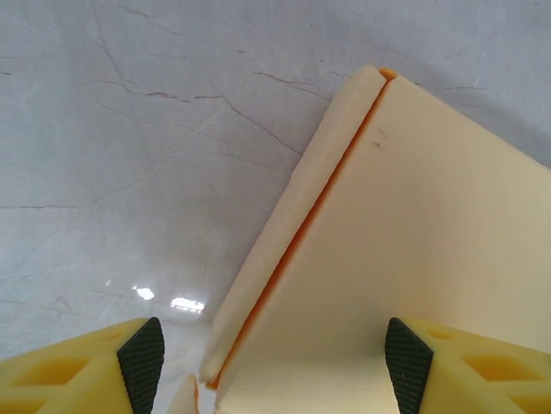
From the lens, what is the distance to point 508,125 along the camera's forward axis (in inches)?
5.24

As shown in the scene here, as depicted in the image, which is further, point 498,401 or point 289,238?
point 289,238

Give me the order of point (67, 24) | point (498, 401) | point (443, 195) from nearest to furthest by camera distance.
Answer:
point (498, 401) < point (443, 195) < point (67, 24)

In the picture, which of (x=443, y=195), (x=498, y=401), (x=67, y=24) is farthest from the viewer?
(x=67, y=24)

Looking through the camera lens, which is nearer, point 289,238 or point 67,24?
point 289,238

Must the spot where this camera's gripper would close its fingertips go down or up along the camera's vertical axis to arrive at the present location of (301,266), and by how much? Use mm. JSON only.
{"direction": "up", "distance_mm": 20}

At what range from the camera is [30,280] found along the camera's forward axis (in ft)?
0.44

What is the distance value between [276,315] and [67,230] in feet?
0.31

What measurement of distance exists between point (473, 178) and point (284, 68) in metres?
0.07

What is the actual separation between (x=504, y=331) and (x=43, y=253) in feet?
0.54

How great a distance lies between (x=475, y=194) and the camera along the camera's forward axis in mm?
92

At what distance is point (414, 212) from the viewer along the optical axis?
3.52 inches

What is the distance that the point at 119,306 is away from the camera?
0.456ft

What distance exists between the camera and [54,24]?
0.12 metres

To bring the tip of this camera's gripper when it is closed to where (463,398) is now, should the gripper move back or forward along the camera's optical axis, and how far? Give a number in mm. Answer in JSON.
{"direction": "back", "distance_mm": 35}

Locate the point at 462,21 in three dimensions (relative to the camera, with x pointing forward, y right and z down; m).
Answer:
(0.125, 0.072, -0.070)

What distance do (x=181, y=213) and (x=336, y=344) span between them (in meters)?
0.08

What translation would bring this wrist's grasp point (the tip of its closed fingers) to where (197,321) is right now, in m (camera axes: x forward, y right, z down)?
(0.049, -0.032, 0.012)

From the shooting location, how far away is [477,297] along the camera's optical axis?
0.318ft

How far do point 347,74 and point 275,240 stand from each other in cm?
7.4

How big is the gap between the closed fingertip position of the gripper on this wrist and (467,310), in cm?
5.7

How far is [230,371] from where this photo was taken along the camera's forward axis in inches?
3.60

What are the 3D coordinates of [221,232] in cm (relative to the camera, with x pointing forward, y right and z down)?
(13.5, -2.0, 1.0)

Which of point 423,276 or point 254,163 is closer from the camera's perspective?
point 423,276

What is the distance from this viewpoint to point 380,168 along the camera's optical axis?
0.283ft

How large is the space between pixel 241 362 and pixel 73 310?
3.47 inches

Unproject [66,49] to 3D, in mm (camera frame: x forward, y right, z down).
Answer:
(120, -73, -57)
